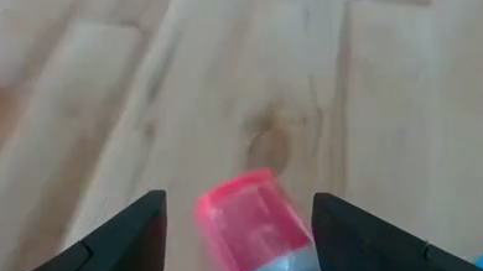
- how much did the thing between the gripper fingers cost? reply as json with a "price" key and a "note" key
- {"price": null, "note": "can't tell the price from the photo"}
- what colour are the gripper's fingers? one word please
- black
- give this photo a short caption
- gripper reaching over a wooden surface
- Say the move that gets the fingers lined up with the spot near x=254, y=244. (in centimetres)
- 0.5 cm right, then 0.8 cm down.
